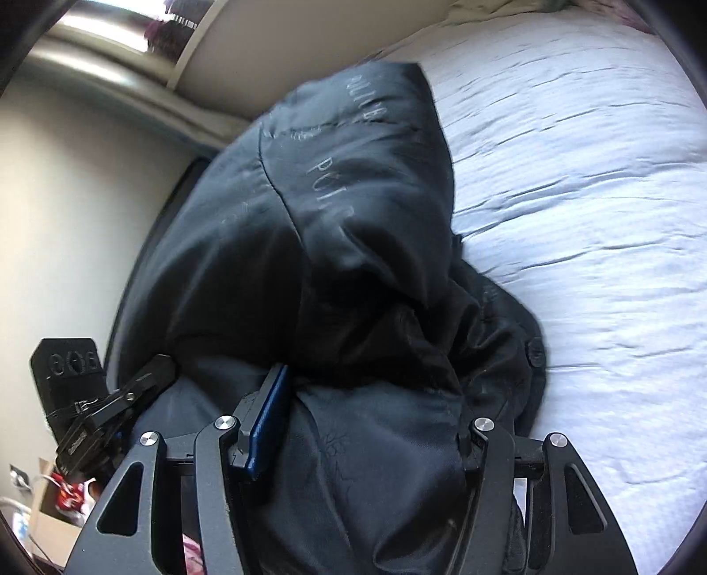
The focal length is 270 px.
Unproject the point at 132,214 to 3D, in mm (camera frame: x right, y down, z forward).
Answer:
(-890, -361, 813)

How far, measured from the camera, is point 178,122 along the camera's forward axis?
721mm

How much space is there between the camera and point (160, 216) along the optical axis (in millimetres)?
904

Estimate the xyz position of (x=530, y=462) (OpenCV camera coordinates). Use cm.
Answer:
(5.6, 4.9, 5.9)

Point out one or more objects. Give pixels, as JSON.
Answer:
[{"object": "bedspread", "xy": [575, 198]}, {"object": "cardboard box", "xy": [53, 523]}]

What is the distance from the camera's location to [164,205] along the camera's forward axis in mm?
918

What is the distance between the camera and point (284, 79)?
652mm

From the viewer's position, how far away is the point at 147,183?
869 millimetres

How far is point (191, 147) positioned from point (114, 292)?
619 millimetres

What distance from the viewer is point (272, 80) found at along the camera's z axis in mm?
653

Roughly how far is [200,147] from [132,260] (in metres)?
0.504

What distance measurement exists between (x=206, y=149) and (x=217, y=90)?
9.42 inches

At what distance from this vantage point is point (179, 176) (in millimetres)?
979

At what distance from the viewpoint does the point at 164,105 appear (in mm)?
658
